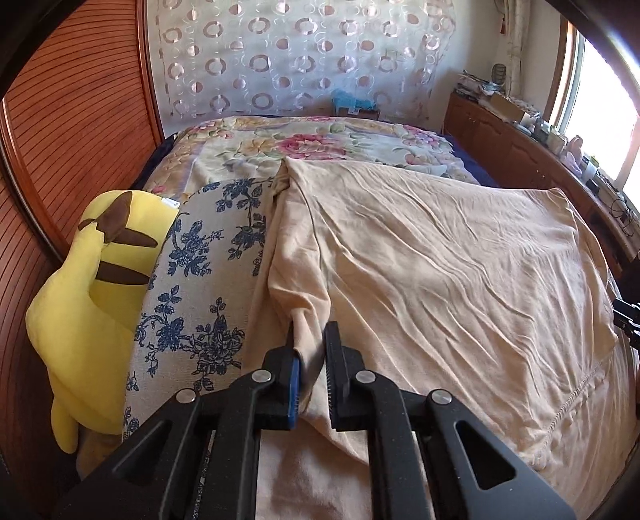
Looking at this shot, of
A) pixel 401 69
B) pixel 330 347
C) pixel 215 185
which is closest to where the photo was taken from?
pixel 330 347

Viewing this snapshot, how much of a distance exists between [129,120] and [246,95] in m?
1.131

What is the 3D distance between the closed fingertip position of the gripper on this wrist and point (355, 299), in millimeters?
31

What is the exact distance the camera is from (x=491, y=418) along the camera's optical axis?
98mm

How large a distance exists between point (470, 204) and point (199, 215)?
0.263m

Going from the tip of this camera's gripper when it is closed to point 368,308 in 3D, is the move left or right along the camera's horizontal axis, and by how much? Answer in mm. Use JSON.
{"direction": "right", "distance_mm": 31}

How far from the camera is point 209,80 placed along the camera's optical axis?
1242 millimetres

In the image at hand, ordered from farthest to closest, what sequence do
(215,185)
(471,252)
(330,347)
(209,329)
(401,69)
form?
(401,69) > (215,185) > (471,252) > (209,329) > (330,347)

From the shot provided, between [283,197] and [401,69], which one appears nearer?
[283,197]

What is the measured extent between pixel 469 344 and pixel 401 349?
52 millimetres

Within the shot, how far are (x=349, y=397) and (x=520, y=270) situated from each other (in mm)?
212

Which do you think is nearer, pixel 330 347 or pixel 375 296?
pixel 330 347

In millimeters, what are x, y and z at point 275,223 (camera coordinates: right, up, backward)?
(-27, 32, -171)

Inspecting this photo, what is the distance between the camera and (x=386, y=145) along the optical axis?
0.918 m

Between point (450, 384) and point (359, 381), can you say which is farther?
point (450, 384)

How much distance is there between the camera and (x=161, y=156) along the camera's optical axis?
28.98 inches

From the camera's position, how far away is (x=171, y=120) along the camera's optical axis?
55.30 inches

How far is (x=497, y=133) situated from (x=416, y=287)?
5.821 feet

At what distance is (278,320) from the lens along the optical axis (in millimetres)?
129

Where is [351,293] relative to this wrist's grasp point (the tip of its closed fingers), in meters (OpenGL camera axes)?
(0.022, 0.021, -0.011)

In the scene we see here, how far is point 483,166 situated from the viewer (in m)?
1.341

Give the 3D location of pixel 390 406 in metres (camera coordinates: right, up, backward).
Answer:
(0.022, -0.040, -0.061)

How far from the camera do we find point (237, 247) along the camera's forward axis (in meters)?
0.171

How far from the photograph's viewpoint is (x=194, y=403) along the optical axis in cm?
6.2

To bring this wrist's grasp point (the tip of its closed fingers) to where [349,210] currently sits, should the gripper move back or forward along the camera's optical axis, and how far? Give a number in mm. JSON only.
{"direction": "forward", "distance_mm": 52}

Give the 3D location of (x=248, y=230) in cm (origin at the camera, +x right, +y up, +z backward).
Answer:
(-4.9, 2.9, -18.2)

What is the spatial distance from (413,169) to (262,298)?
841 millimetres
